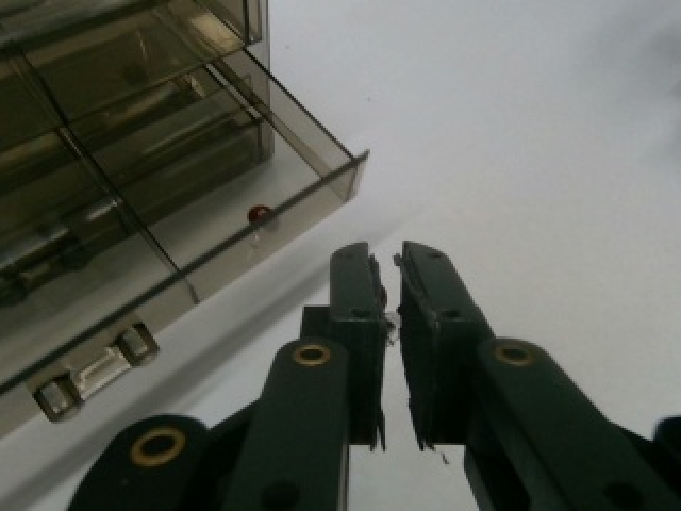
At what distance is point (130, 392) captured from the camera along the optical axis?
18.0cm

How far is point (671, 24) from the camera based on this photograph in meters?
0.347

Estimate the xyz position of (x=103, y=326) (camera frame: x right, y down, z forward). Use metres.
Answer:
(-0.068, 0.021, 0.132)

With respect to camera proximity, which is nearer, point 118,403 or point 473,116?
point 118,403

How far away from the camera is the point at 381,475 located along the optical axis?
0.576 feet

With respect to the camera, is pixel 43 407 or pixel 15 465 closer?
pixel 43 407

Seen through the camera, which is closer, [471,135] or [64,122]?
[64,122]

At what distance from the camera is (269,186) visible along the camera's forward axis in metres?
0.235

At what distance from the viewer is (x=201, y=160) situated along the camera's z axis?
8.20 inches

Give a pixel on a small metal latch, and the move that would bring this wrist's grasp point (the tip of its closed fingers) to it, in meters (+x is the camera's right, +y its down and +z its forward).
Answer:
(94,371), offset (-0.083, 0.027, 0.023)

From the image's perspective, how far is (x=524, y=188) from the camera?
25.3 cm

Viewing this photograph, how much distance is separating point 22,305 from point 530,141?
0.271 metres

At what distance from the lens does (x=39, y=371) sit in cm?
12.5

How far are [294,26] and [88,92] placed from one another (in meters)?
0.184

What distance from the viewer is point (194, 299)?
0.524 feet

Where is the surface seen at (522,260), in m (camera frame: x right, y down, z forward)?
(0.090, 0.003, 0.230)

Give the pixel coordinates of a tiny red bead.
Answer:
(258, 216)

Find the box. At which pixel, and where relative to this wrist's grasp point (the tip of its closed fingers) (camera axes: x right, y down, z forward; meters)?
(67, 182), offset (-0.109, -0.034, 0.054)

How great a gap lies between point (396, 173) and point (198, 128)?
105 mm

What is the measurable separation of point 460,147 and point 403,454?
0.167 m
